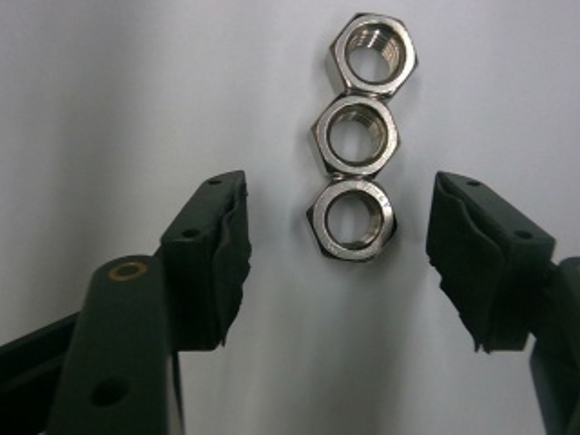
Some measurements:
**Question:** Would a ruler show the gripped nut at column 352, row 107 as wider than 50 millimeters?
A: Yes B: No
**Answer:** B: No

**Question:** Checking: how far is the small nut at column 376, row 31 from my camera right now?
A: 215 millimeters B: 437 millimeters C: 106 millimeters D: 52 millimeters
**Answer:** C: 106 millimeters

